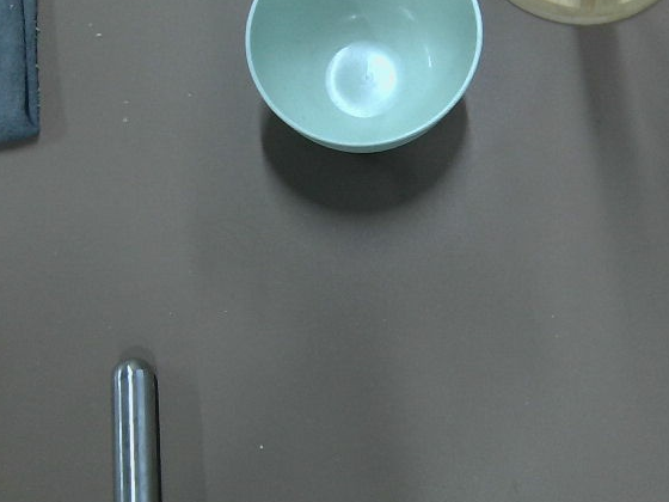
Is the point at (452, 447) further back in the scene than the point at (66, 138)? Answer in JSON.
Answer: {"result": false}
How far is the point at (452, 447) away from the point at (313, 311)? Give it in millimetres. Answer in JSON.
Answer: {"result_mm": 116}
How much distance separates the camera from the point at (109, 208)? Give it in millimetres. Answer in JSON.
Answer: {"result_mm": 370}
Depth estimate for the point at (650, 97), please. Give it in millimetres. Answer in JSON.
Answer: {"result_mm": 346}
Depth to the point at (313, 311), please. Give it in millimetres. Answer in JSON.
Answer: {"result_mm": 345}
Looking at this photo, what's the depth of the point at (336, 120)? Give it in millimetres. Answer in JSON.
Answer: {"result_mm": 352}
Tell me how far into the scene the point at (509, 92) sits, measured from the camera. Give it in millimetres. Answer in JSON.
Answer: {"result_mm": 356}
